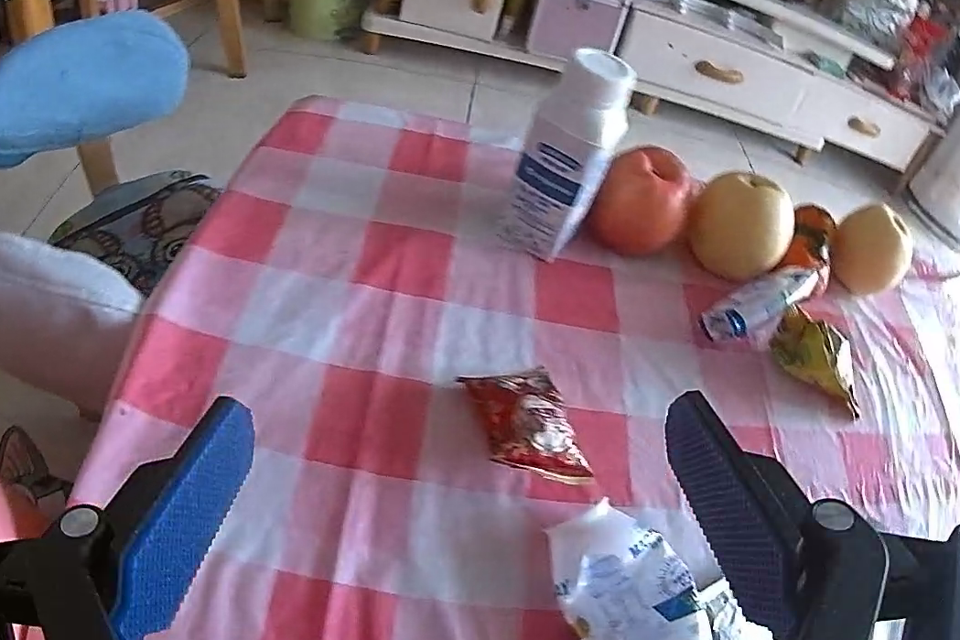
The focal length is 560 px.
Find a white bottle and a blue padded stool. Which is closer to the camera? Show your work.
White bottle: pixel (579, 124), depth ≈ 30.4 cm
Blue padded stool: pixel (81, 83), depth ≈ 47.0 cm
Depths: 30.4 < 47.0
Closer: white bottle
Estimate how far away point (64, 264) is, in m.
0.27
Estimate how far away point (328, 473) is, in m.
0.24
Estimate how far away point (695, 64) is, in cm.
131.5
